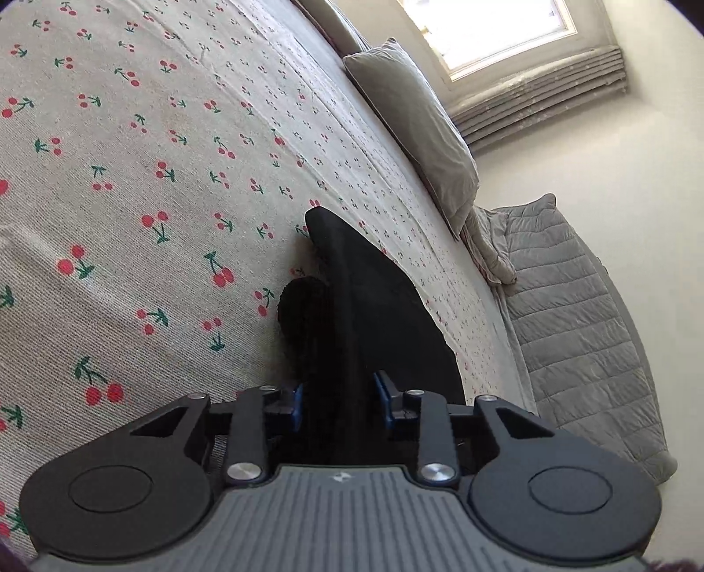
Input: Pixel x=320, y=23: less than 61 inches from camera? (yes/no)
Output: yes
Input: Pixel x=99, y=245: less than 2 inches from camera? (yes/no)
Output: no
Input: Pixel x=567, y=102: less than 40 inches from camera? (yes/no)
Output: no
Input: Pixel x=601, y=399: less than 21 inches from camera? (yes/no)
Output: no
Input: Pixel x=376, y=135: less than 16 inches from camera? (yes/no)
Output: no
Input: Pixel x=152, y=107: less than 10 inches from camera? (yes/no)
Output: yes
